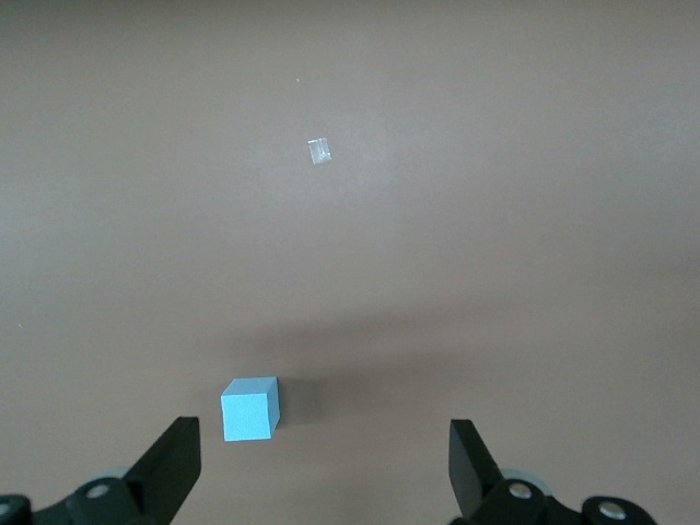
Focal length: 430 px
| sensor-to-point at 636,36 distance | 0.530 meters |
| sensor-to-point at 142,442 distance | 0.593 meters |
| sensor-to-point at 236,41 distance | 0.534 meters |
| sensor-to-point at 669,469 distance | 0.591 meters |
